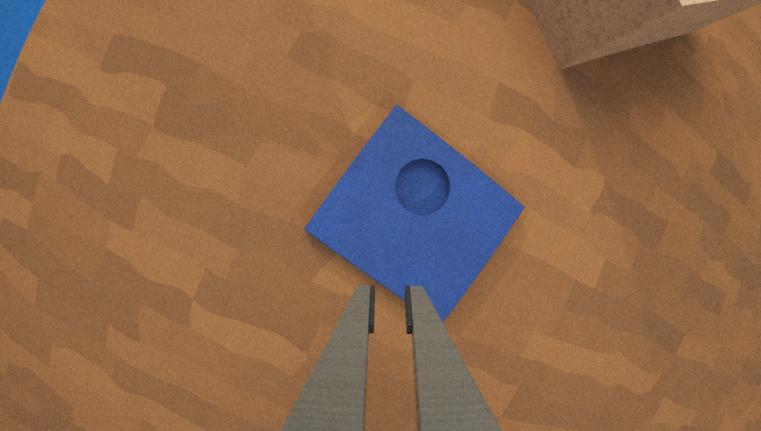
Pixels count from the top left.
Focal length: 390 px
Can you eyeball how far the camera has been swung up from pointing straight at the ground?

7°.

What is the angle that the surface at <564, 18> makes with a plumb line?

0°.

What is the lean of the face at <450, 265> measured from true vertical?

90°.

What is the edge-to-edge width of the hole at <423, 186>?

1 inch.

